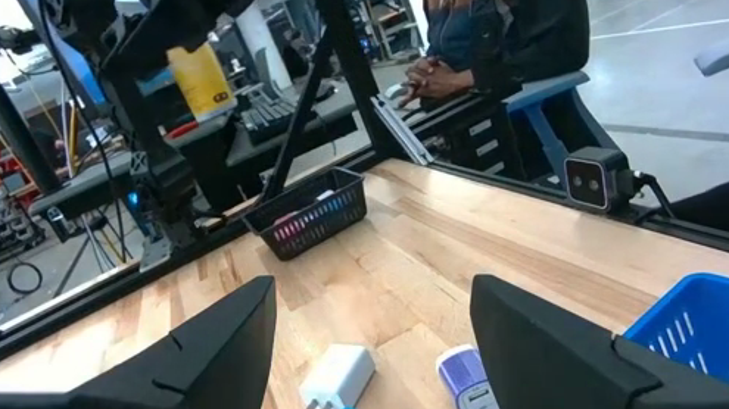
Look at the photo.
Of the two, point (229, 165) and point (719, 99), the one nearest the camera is point (229, 165).
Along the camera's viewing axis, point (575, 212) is 44.8cm out.
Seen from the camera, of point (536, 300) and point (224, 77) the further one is point (224, 77).
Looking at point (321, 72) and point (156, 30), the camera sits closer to point (156, 30).
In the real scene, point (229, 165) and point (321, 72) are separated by 38.3cm, point to point.
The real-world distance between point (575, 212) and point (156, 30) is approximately 41.0cm.
